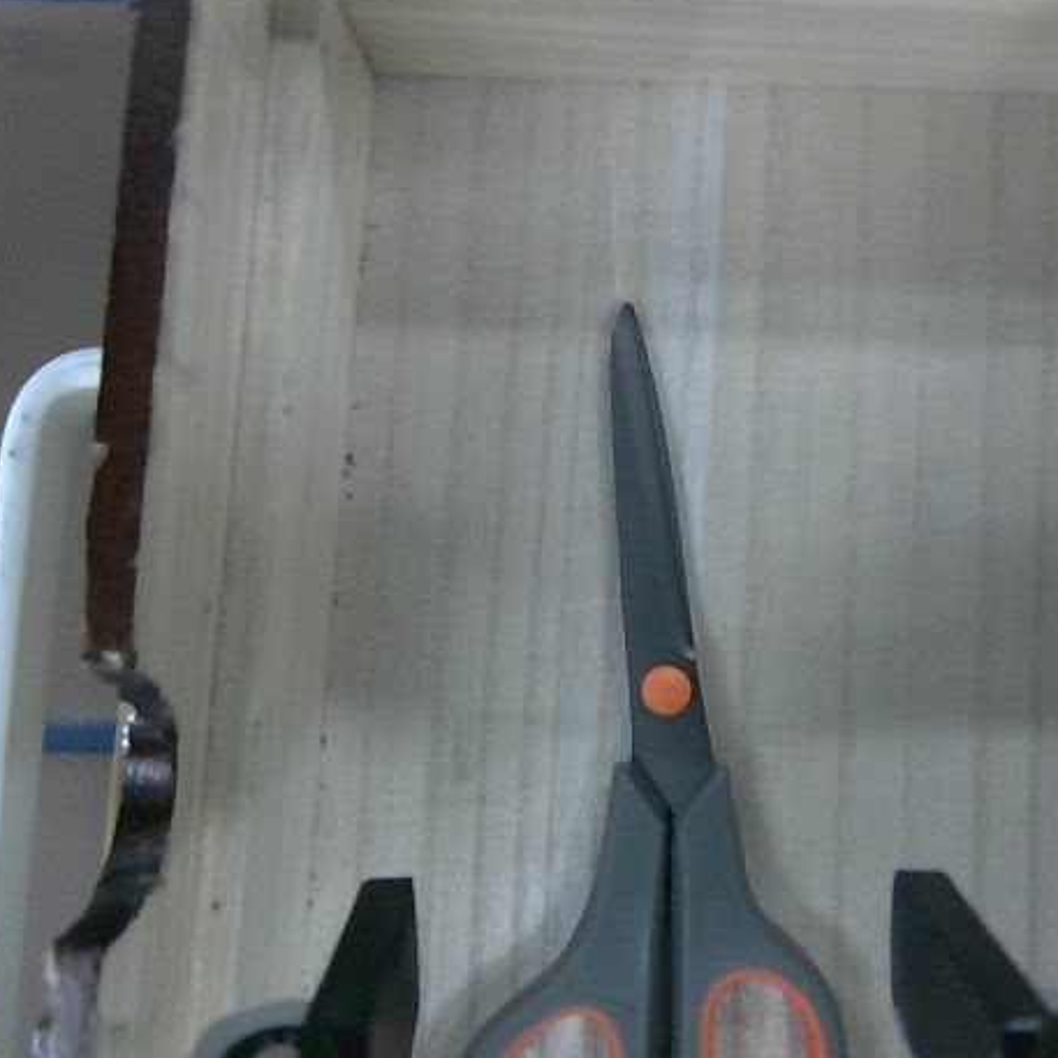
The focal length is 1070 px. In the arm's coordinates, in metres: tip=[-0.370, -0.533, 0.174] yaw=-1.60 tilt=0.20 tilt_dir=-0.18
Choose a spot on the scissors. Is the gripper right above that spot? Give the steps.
Scissors: pixel (677, 931)
Going straight down, the gripper lands at: (624, 865)
Error right in the image ≈ 0.010 m
Error up in the image ≈ -0.012 m
Image right, in the arm's axes = (cos(yaw), sin(yaw)) = (cos(-1.60), sin(-1.60)) = (-0.029, -1.000)
Image up, in the arm's axes = (-sin(yaw), cos(yaw)) = (1.000, -0.029)
Move = error right × image right + error up × image up = 0.010 × (-0.029, -1.000) + (-0.012) × (1.000, -0.029) = (-0.012, -0.010) m
Goal = tip + move = (-0.370, -0.533) + (-0.012, -0.010) = (-0.382, -0.543) m
Length of the move = √((-0.012)² + (-0.010)²) = 0.016 m
Lined up (within 0.02 m)? 0.016 < 0.02, so yes
